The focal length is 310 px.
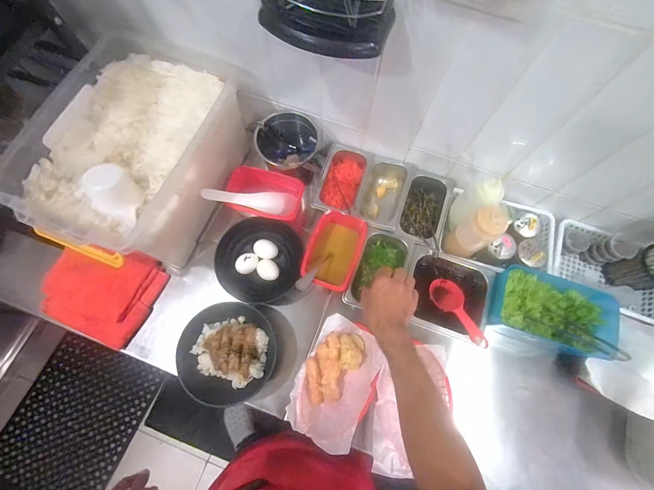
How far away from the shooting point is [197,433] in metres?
1.336

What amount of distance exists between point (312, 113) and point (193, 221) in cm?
34.8

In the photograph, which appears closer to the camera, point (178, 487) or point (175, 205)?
point (175, 205)

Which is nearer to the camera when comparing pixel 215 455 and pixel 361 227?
pixel 361 227

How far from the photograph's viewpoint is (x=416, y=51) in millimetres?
470

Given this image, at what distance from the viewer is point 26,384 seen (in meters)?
1.369

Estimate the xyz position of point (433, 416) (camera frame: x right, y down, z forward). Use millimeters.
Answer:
(141, 226, 413)

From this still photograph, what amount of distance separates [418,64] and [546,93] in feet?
0.634

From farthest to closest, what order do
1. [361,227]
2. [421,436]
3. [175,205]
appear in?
[361,227] > [175,205] > [421,436]

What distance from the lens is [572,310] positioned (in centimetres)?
61.7

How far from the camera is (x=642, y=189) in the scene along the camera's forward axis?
0.569m

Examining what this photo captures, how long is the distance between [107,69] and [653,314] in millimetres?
1225

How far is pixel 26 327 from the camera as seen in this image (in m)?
1.223

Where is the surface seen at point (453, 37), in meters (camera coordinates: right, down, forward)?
(0.179, -0.294, 0.443)

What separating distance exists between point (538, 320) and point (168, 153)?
2.611ft

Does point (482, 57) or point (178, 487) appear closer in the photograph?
point (482, 57)

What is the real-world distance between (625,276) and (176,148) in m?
0.975

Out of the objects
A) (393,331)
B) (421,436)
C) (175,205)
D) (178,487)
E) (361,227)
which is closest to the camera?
(421,436)

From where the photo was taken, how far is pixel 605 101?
0.441 metres

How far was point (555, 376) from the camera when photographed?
619mm

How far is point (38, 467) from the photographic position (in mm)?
1297

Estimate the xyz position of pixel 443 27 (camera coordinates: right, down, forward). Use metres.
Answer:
(0.162, -0.304, 0.435)

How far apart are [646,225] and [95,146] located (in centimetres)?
109.9
